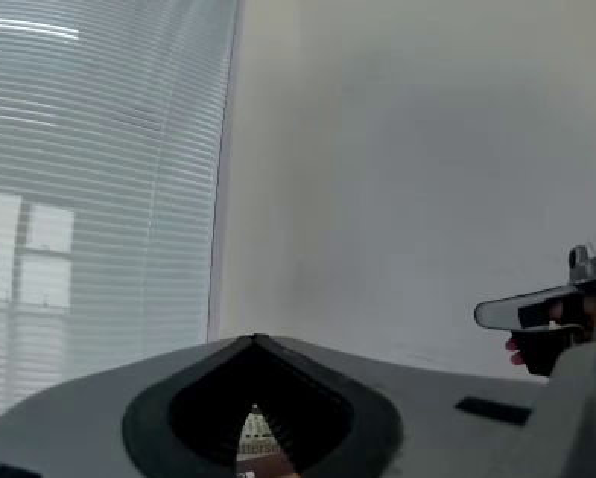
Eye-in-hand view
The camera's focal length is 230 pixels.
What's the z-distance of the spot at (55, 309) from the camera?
Roughly 11.1 in.
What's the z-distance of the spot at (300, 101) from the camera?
Roughly 30.6 in.
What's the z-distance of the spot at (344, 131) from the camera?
Roughly 26.2 in.
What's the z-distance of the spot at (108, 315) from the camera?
Roughly 14.0 in.
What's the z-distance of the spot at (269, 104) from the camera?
Roughly 26.8 in.
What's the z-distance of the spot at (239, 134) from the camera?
Roughly 23.5 in.
